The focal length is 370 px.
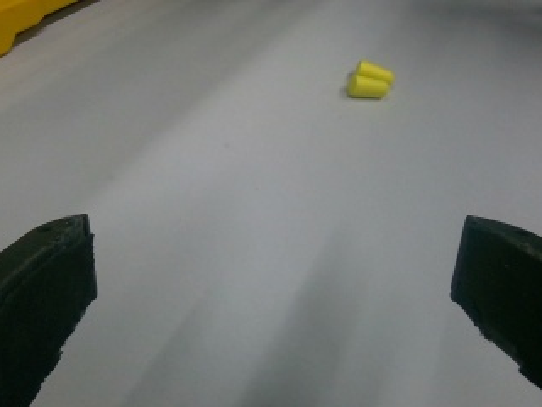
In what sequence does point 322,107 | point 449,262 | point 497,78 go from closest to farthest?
1. point 449,262
2. point 322,107
3. point 497,78

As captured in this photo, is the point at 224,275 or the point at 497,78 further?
the point at 497,78

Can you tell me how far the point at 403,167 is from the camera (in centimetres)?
20.0

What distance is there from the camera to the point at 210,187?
0.168 m

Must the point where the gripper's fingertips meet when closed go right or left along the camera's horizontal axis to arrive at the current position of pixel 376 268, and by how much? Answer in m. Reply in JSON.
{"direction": "right", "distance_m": 0.043}

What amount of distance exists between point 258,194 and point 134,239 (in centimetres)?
5.9

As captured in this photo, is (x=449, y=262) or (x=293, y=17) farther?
(x=293, y=17)

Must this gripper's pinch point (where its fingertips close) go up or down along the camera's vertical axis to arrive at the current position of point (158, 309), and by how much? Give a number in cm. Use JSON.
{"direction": "down", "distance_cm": 3.2}

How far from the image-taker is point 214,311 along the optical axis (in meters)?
0.133

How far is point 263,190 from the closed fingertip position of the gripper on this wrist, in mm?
61

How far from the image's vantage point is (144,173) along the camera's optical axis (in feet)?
0.543

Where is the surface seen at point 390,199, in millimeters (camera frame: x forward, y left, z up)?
(184, -58, 2)

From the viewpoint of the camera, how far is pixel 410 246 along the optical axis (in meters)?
0.169

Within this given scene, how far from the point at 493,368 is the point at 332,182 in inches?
3.84

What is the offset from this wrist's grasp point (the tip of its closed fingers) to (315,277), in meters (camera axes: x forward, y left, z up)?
(0.037, -0.017, -0.023)

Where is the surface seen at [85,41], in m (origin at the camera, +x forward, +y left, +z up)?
(0.220, 0.117, 0.102)

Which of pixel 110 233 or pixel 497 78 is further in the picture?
pixel 497 78

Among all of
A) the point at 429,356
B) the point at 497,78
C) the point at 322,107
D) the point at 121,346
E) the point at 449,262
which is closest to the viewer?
the point at 121,346

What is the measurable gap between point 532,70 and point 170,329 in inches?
12.65

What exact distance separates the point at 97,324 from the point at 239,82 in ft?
0.516

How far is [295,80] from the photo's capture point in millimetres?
231

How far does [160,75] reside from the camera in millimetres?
212

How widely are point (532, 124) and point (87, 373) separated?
11.10 inches

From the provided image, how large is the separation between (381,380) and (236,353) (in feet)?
0.169

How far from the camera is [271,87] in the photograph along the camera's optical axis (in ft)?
0.732

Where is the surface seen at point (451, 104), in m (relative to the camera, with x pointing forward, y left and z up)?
(0.245, -0.115, 0.064)

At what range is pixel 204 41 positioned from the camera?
241mm
